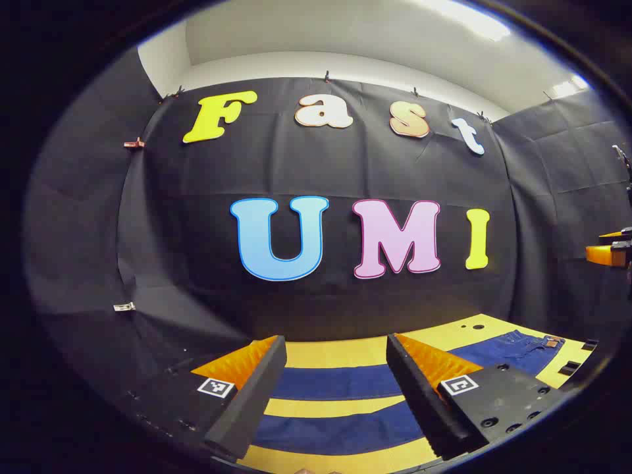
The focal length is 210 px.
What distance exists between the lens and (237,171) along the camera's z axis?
78.1 cm

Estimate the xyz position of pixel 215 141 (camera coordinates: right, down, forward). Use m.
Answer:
(-0.464, -0.487, 0.786)

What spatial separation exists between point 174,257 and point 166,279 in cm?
12.4

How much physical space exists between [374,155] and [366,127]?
172 mm

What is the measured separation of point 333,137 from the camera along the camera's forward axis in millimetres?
825

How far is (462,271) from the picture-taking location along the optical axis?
2.648 ft

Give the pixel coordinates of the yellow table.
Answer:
(336,351)

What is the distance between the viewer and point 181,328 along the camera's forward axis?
716 mm

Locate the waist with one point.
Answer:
(524,345)

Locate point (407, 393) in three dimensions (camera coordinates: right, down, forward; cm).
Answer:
(4.8, 10.0, 7.8)

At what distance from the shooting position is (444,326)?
768 mm

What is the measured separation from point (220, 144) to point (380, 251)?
86.4 centimetres

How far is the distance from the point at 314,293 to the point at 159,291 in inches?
27.21

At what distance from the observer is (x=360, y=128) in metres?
0.84

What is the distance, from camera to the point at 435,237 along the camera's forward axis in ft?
2.68

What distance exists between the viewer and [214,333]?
29.69 inches
